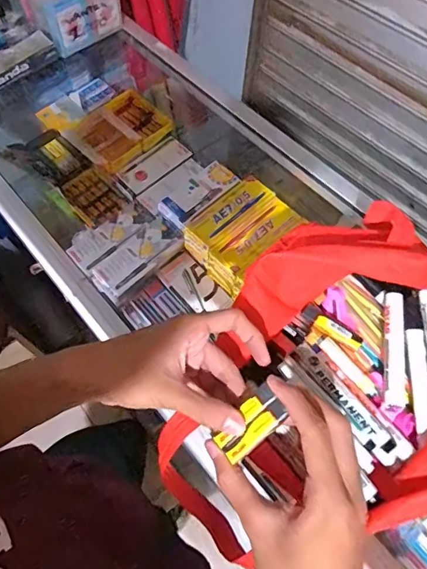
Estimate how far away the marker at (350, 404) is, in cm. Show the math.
Edge pixels: (295, 349), (404, 461)
Physical size across the view ≈ 14.1 cm
Size in pixels = sqrt((404 - 295)^2 + (461 - 349)^2) = 156 px
Focal length ≈ 450 px
Distance from the camera = focal length * physical size / size in pixels = 450 * 14.1 / 156 = 40.7 cm
